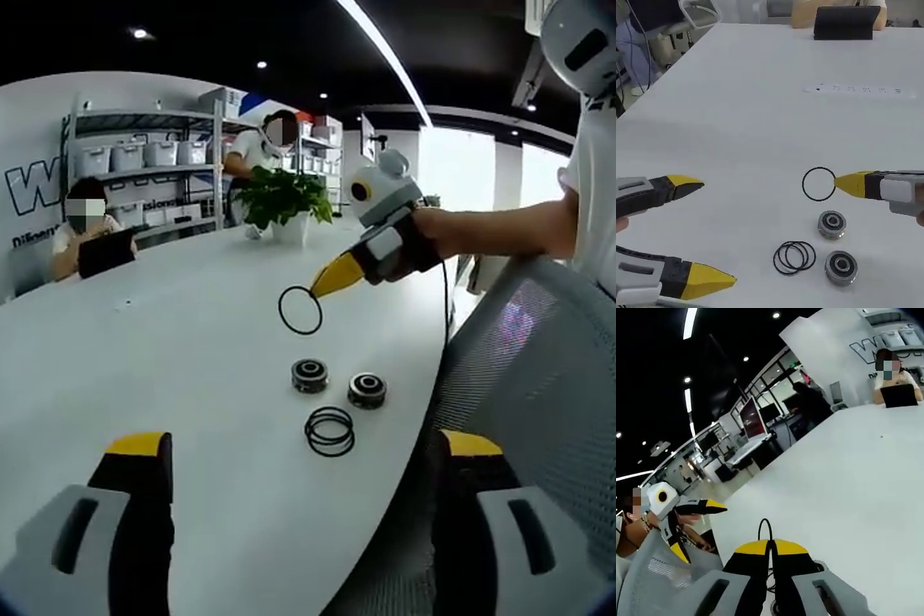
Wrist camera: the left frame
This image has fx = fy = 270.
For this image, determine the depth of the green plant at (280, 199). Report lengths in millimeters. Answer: 896 millimeters
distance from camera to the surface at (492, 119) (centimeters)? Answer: 328.1 centimeters
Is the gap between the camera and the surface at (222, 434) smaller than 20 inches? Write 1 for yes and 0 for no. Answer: 1
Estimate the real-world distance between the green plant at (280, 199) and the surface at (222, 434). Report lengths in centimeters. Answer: 83.4 centimeters
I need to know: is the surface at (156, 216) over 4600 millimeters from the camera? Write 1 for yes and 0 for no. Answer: 0
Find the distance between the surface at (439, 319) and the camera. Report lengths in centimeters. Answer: 45.1 centimeters
